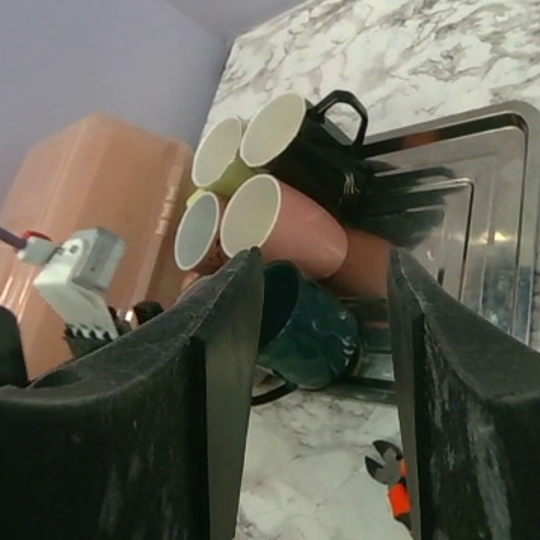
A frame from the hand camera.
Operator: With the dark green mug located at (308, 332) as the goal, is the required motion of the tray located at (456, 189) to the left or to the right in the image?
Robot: Left
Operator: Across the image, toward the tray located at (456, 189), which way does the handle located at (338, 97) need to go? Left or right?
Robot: Right
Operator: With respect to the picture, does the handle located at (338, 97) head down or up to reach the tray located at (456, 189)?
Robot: Down
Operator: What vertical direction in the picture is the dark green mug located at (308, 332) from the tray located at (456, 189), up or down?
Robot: Down
